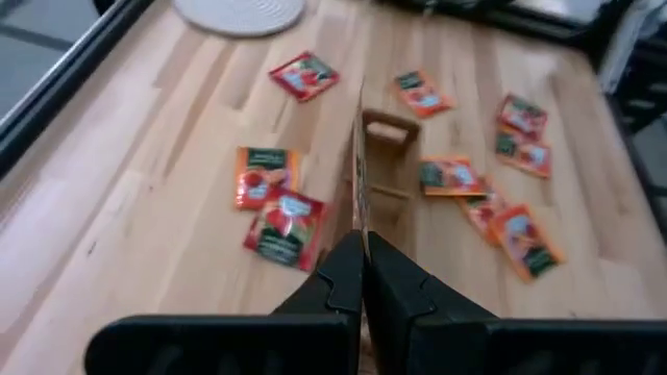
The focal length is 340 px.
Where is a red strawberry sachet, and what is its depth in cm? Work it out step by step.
Pixel: (283, 234)
Opposite edges: (276, 260), (301, 195)
Span in pixels = √((301 - 276)² + (260 - 195)²) = 70 px
Actual span ≈ 7.2 cm
Distance = focal length × actual span / span in pixels = 340 × 7.2 / 70 = 35.0 cm
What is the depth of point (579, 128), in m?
0.505
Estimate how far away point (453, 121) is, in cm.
46.5
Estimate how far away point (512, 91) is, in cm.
52.5
